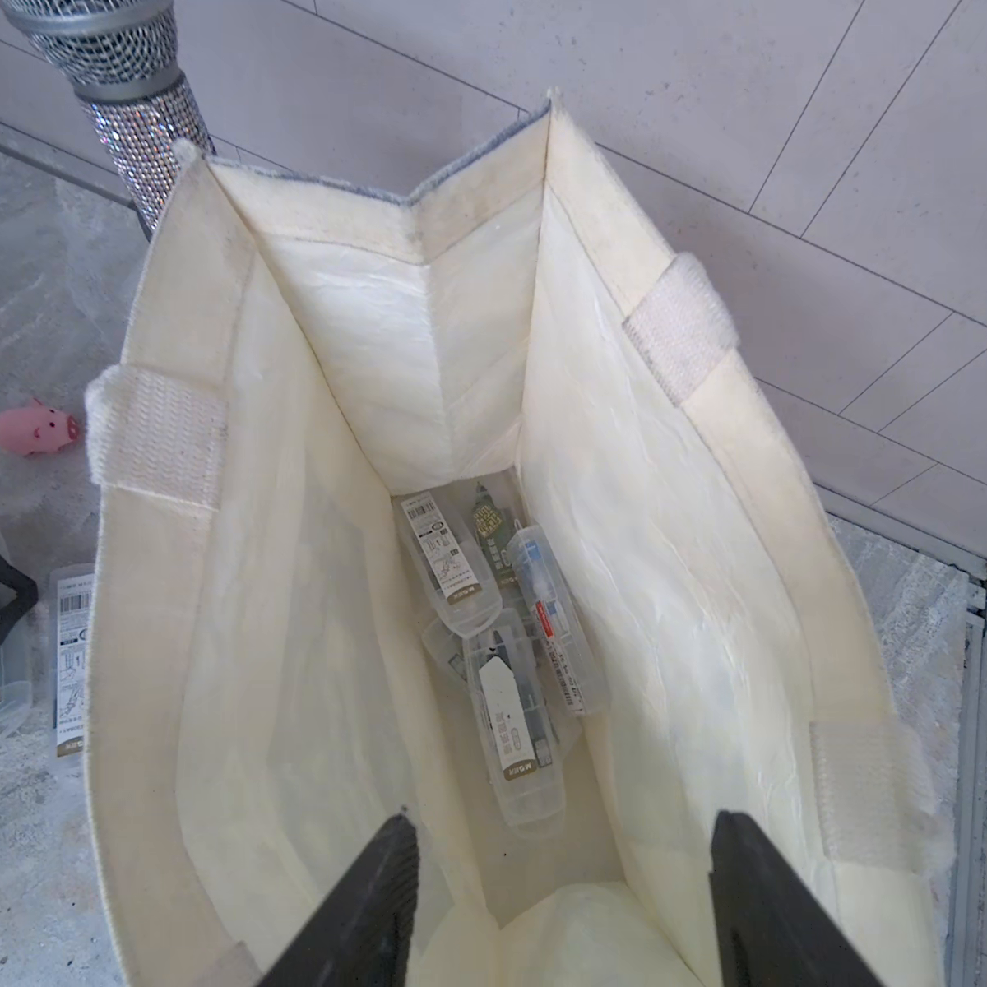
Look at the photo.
(1) How much should the hand move up or down, in its own frame, to line up with the glittery microphone at (145, 111)?
Solution: up 12.4 centimetres
(2) Teleop check — nudging the hand 9 centimetres forward, would it still be short of the canvas bag at (700, 531)? (yes/no)
Solution: yes
(3) how much left or right till im lined up with the canvas bag at (700, 531)
Solution: right 5.4 centimetres
(4) How far into the scene is the glittery microphone at (145, 111), counting from the camera?
Solution: ~20.6 centimetres
(5) Sideways, where's the glittery microphone at (145, 111) compared to the fingertips?
Solution: left 15.9 centimetres
